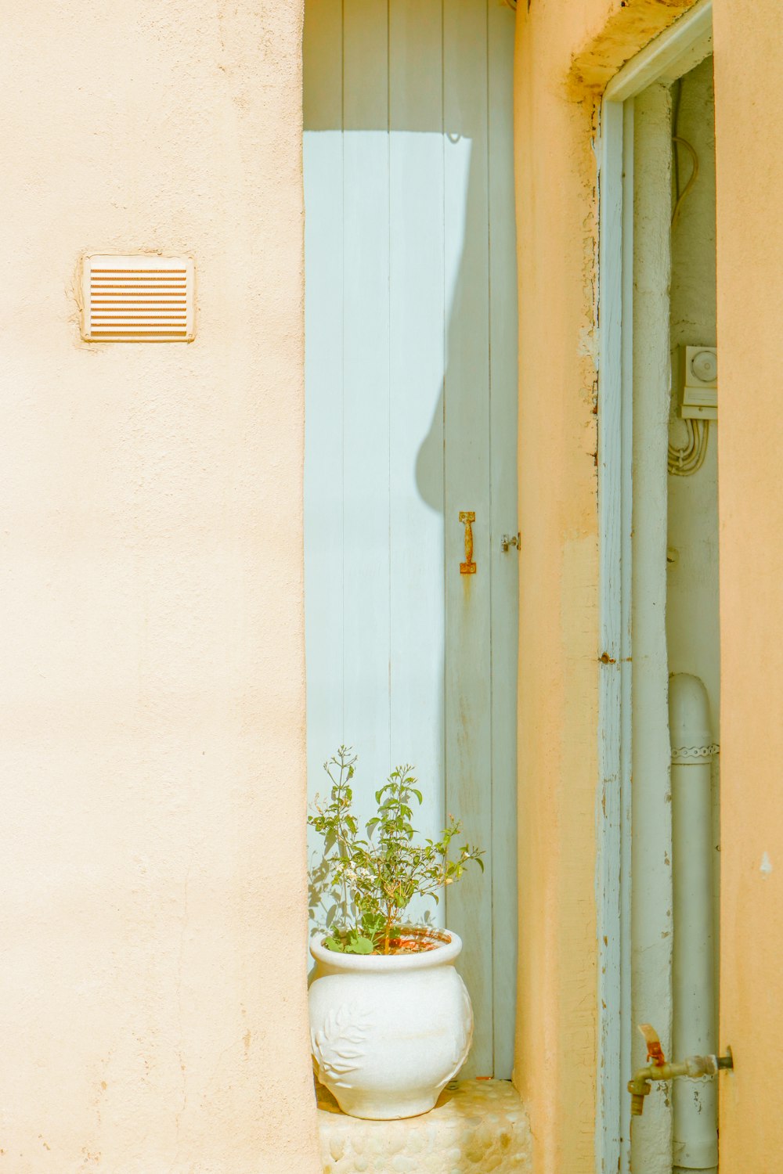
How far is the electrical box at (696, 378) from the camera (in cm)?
320.9
